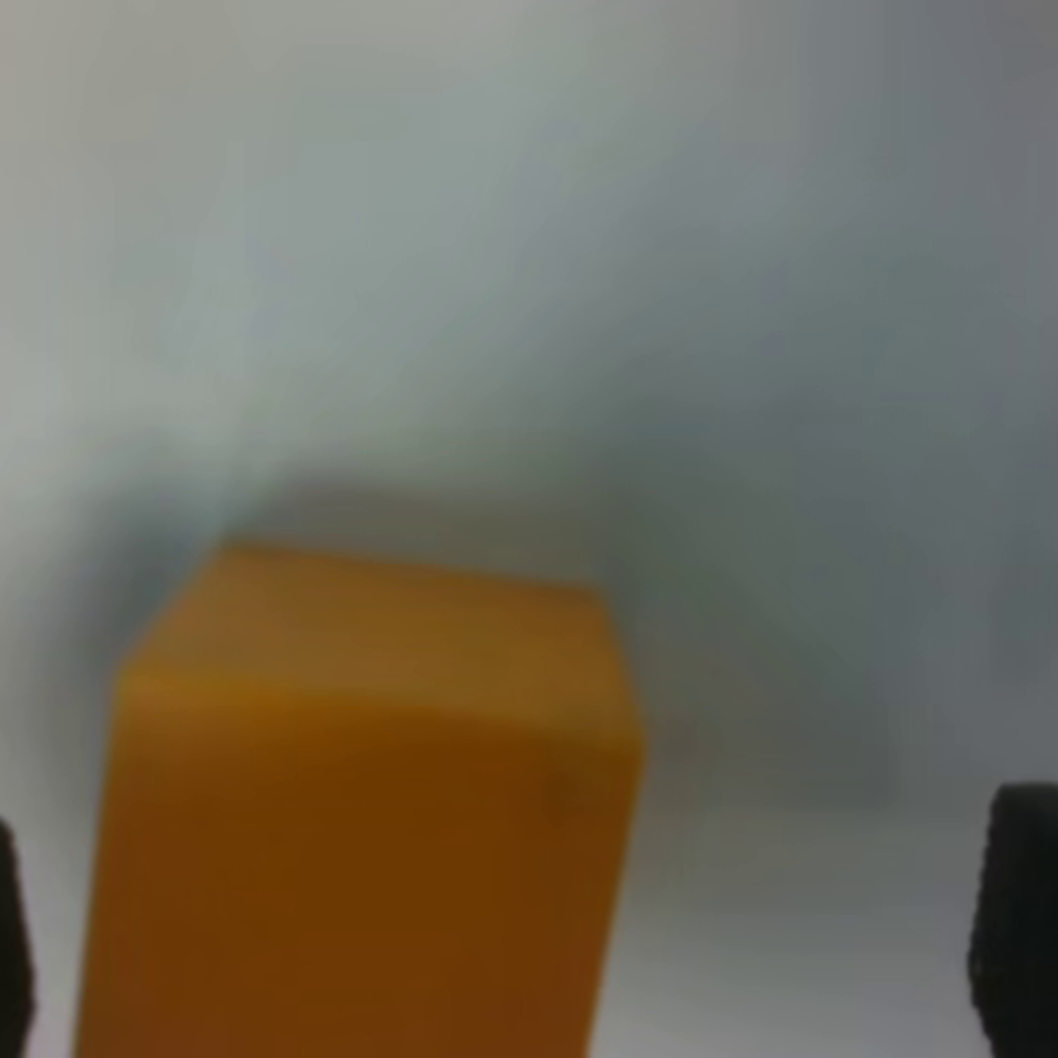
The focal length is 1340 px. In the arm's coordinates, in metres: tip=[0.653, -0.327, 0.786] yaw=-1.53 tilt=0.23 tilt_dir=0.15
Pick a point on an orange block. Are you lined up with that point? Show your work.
Orange block: at (386, 721)
Spot straight below the gripper: (467, 811)
Gap right in the image ≈ -0.006 m
Gap up in the image ≈ 0.021 m
Image right, in the arm's axes = (cos(yaw), sin(yaw)) = (cos(-1.53), sin(-1.53)) = (0.041, -0.999)
Image up, in the arm's axes = (-sin(yaw), cos(yaw)) = (0.999, 0.041)
Move = gap right × image right + gap up × image up = -0.006 × (0.041, -0.999) + 0.021 × (0.999, 0.041) = (0.021, 0.007) m
New position = tip + move = (0.653, -0.327) + (0.021, 0.007) = (0.674, -0.320) m
Length of the move = √(0.021² + 0.007²) = 0.022 m
Lined up (within 0.02 m)? 0.022 ≥ 0.02, so no
